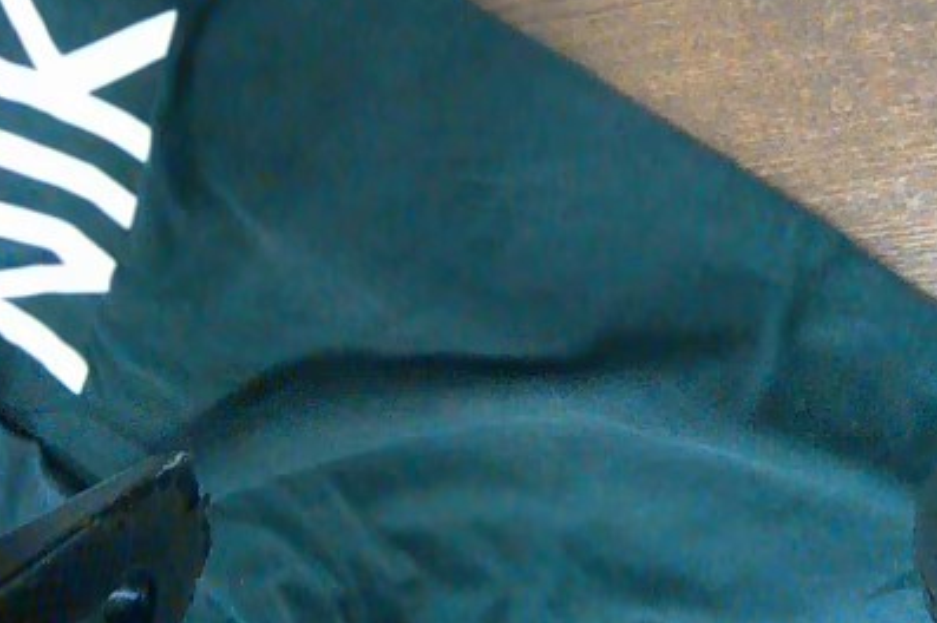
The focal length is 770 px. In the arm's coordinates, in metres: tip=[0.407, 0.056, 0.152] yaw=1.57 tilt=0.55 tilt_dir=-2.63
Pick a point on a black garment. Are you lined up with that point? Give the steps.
Black garment: at (562, 399)
Going straight down, the gripper lands at: (704, 346)
Offset right in the picture: about -0.049 m
Offset up in the picture: about -0.021 m
Picture right, in the arm's axes = (cos(yaw), sin(yaw)) = (cos(1.57), sin(1.57)) = (0.001, 1.000)
Picture up, in the arm's axes = (-sin(yaw), cos(yaw)) = (-1.000, 0.001)
Move = offset right * picture right + offset up * picture up = -0.049 * (0.001, 1.000) + (-0.021) * (-1.000, 0.001) = (0.021, -0.049) m
Goal = tip + move = (0.407, 0.056) + (0.021, -0.049) = (0.428, 0.007) m
Distance to move = sqrt(0.021^2 + (-0.049)^2) = 0.053 m
Lined up (within 0.02 m)? 0.053 >= 0.02, so no
